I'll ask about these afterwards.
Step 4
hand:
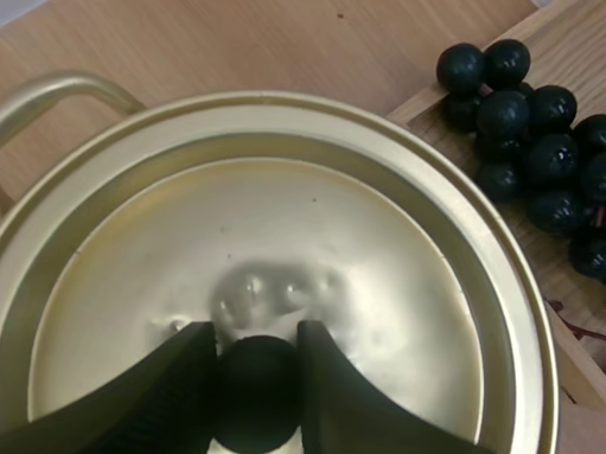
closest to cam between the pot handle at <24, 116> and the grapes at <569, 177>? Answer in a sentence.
The pot handle is nearer the lens.
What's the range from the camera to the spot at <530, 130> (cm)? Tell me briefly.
19.1 cm from the camera.
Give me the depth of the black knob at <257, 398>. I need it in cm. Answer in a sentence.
It's 11.6 cm away.
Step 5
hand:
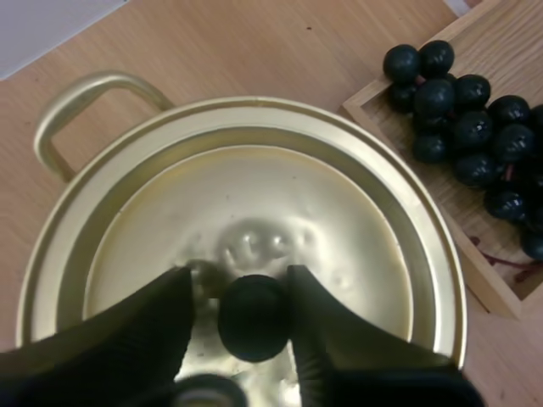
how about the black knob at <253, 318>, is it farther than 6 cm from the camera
Yep
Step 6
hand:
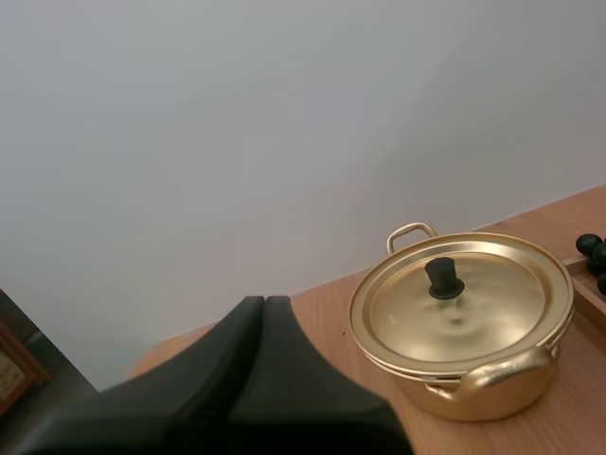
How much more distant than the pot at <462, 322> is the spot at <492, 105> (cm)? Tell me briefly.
17.4 cm behind.
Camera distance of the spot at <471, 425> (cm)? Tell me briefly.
About 27.1 cm from the camera.
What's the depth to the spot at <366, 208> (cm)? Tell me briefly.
Depth: 48.8 cm.
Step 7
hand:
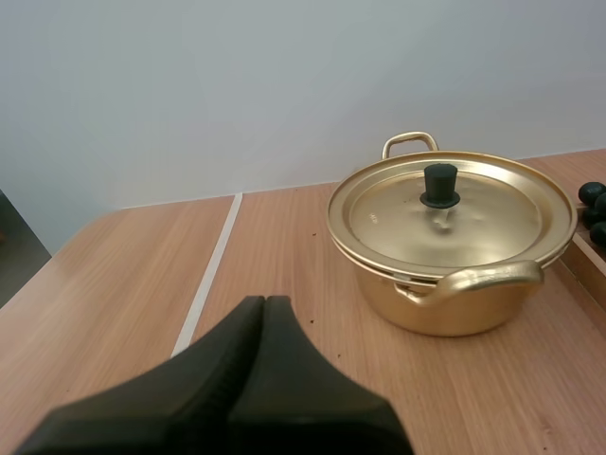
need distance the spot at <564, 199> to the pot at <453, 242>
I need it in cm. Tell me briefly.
Somewhere around 8.9 cm.
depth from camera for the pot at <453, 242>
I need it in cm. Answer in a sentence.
The pot at <453, 242> sits about 23.4 cm away.
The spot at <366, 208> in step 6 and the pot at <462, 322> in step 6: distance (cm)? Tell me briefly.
Looks like 24.5 cm.
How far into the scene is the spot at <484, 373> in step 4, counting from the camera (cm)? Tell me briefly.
14.1 cm.
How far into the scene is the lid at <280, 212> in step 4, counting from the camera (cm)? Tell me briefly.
Estimated at 14.4 cm.
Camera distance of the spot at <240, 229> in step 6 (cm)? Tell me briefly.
Roughly 49.7 cm.
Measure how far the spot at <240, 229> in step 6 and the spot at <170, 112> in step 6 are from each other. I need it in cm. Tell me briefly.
16.9 cm
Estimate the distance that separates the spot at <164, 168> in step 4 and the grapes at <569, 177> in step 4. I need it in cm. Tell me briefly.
Roughly 15.4 cm in a straight line.
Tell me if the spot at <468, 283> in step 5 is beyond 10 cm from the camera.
Yep
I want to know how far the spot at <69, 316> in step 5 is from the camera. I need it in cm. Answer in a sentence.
I'd estimate 12.6 cm.
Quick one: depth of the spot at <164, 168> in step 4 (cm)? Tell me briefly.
About 14.2 cm from the camera.
